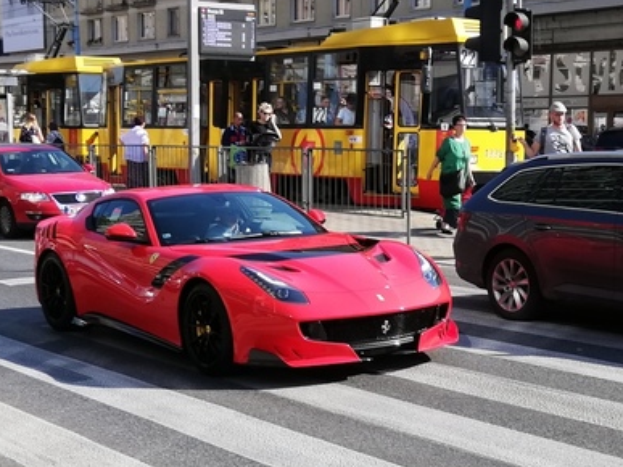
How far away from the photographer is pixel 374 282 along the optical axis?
7.75 m

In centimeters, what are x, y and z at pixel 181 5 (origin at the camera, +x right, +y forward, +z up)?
(-735, 6253, 1283)

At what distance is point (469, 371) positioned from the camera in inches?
319

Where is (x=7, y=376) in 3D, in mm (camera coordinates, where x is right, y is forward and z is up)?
(-2240, 8094, -1049)

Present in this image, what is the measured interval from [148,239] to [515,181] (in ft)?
12.4

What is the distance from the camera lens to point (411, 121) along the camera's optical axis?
20435 mm

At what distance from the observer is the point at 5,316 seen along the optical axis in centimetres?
1067

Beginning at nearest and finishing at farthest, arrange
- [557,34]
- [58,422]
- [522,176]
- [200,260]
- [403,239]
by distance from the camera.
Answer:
1. [58,422]
2. [200,260]
3. [522,176]
4. [403,239]
5. [557,34]

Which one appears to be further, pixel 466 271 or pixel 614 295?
pixel 466 271

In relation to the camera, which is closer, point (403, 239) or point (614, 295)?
point (614, 295)

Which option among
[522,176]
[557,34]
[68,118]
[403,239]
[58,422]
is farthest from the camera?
[557,34]

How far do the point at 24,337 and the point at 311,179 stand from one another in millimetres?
9412

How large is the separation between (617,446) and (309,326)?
7.02 feet

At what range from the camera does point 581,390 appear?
24.6 ft

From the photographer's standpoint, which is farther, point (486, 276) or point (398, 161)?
point (398, 161)

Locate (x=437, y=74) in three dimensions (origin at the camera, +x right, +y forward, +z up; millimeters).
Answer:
(2232, 19960, 2824)

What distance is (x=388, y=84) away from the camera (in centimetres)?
2078

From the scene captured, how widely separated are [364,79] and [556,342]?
41.3 feet

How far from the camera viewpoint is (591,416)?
682cm

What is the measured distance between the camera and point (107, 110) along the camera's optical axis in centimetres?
2872

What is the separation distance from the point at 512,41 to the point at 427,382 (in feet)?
25.3

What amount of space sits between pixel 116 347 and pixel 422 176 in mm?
11700

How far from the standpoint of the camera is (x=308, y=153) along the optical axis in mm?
18749
